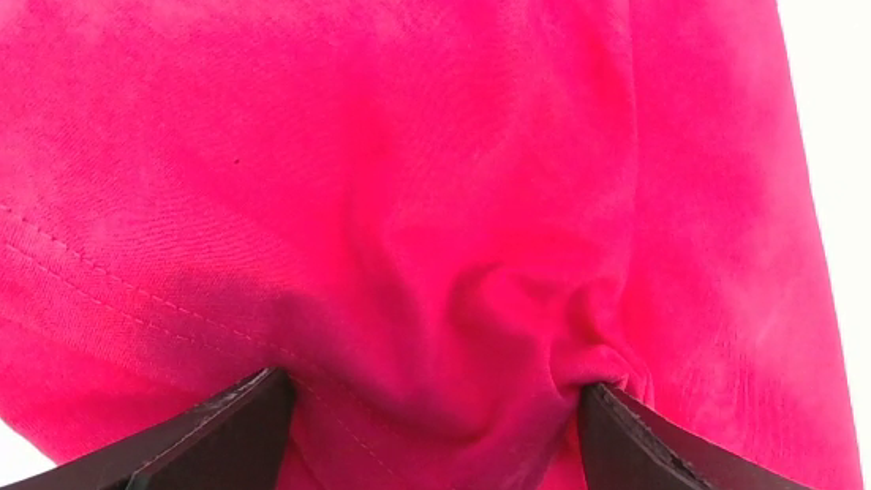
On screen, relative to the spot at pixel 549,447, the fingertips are higher.
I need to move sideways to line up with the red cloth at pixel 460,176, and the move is 0.6 centimeters to the right.
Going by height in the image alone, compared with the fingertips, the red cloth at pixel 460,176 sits higher.
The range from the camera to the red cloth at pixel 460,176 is 13.6 centimeters.
